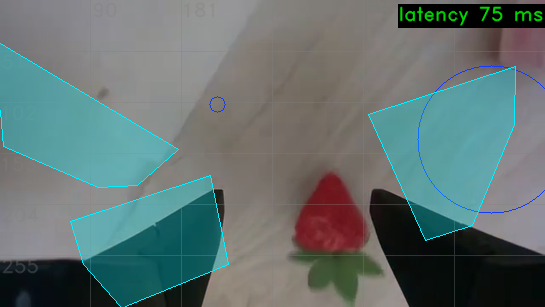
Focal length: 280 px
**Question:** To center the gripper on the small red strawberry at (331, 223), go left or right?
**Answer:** right

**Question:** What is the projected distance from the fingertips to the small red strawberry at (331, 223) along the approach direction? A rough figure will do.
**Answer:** roughly 0.01 metres

